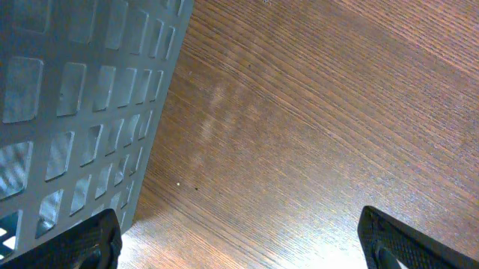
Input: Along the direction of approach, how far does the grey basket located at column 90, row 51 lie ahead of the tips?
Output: 2.0 inches
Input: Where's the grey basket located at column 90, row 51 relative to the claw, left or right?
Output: left
